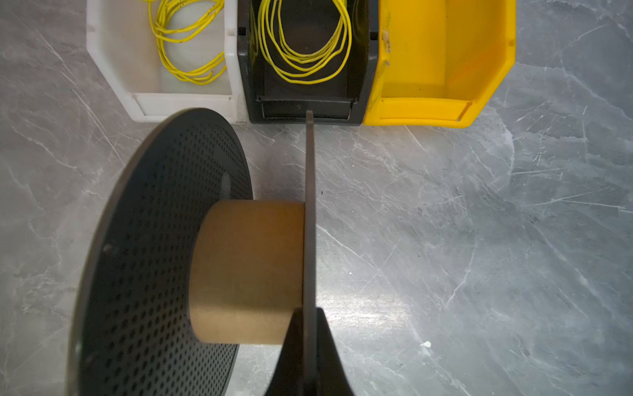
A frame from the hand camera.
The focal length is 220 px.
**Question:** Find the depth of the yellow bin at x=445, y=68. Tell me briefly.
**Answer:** The depth is 27.0 cm.

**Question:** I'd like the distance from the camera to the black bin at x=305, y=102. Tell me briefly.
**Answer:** 22.3 cm from the camera.

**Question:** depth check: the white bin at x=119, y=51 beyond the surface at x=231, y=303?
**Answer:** yes

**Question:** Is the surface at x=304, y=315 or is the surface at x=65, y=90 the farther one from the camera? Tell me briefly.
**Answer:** The surface at x=65, y=90 is deeper.

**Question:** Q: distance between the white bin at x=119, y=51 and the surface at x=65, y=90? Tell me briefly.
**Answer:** They're about 12.3 cm apart.

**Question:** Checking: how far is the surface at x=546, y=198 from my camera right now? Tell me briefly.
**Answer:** Looks like 28.0 cm.

